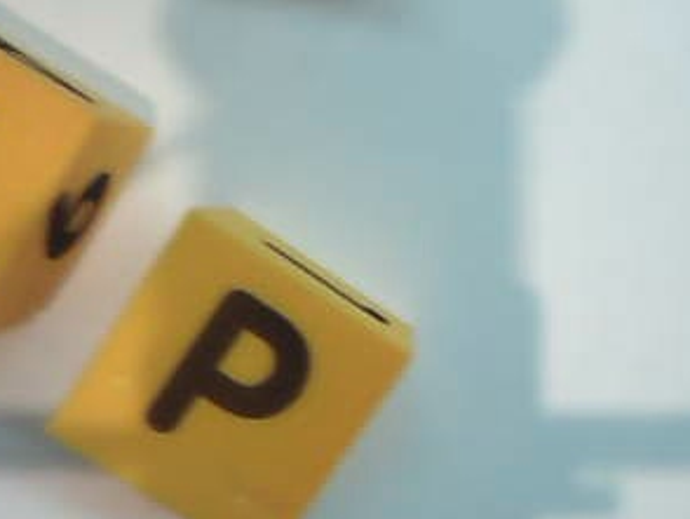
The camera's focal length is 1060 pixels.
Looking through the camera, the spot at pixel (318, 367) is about 19.7 centimeters away.
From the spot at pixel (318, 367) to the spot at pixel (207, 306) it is 2.3 centimeters.
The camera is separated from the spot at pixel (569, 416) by 24.5 centimeters.
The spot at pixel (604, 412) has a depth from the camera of 24.5 centimeters.
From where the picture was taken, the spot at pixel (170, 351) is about 19.8 centimeters away.
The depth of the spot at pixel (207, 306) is 19.7 centimeters.
